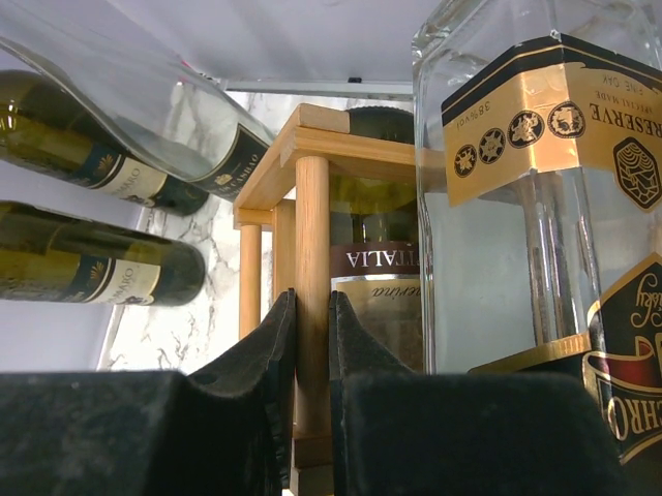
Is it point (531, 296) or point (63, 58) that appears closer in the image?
point (531, 296)

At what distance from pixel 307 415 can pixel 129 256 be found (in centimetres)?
29.4

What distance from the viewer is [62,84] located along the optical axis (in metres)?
0.249

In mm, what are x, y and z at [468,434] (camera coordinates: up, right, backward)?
(-14, 10, -31)

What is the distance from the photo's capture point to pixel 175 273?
40.9 cm

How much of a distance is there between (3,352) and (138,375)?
500 mm

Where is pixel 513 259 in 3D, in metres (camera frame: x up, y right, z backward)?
(-0.003, 0.053, -0.118)

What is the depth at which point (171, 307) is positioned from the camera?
0.464 meters

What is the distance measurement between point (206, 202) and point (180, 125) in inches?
7.10

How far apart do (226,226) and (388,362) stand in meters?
0.393

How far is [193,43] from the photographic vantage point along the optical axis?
0.480 m

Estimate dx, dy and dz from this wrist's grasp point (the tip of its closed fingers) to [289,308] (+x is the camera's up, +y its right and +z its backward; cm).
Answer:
(0.2, -0.8, 2.2)

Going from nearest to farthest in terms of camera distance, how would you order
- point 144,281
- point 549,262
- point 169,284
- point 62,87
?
point 549,262
point 62,87
point 144,281
point 169,284

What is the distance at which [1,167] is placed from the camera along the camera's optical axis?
37.7 cm

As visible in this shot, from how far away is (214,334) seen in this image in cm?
43.4

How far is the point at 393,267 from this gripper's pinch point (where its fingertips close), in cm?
4.2

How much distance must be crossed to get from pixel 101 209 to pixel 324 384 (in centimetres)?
44.7

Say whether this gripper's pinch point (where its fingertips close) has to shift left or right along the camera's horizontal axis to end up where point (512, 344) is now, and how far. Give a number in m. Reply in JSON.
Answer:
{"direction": "right", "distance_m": 0.058}

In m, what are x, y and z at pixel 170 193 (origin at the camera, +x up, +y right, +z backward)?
(0.060, -0.171, -0.421)

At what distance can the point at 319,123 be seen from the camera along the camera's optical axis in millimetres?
140

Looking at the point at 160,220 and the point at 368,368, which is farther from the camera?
the point at 160,220

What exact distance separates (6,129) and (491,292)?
1.150 ft

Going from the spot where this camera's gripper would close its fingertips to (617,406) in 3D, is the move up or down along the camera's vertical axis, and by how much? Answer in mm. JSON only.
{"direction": "down", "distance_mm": 19}

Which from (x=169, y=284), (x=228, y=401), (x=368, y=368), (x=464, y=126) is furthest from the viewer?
(x=169, y=284)

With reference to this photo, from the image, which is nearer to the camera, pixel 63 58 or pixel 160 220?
pixel 63 58

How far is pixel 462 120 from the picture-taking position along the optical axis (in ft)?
0.451

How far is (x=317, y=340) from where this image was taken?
0.429 ft
